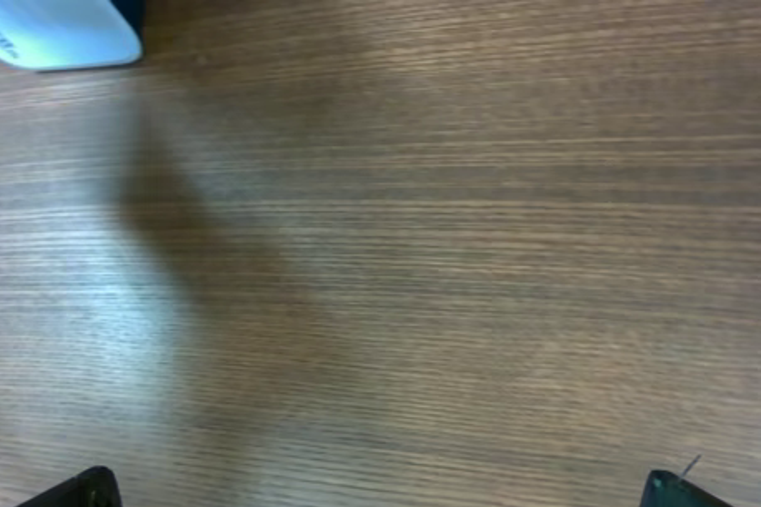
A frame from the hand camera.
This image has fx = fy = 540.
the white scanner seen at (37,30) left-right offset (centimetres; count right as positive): -16
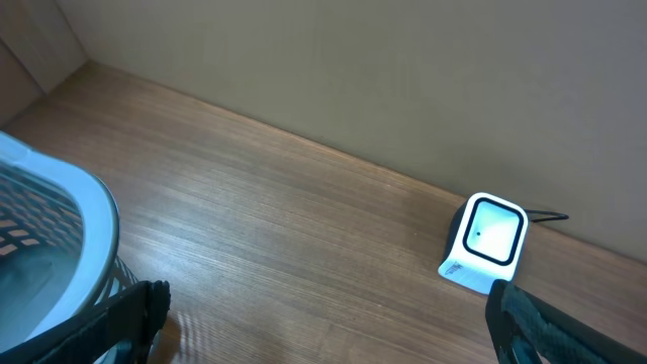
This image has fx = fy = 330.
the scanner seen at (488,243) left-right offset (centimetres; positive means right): 23
